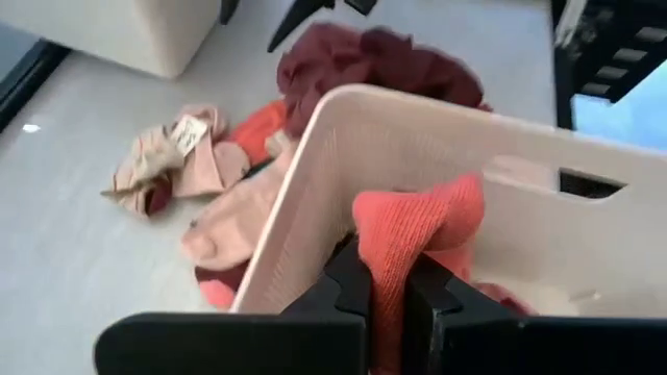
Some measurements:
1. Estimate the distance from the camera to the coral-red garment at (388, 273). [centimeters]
about 7.8 cm
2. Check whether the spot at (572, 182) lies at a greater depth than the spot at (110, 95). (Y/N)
N
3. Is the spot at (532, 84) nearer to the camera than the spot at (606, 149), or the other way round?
the spot at (606, 149)
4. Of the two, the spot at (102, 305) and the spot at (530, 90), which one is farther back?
the spot at (530, 90)
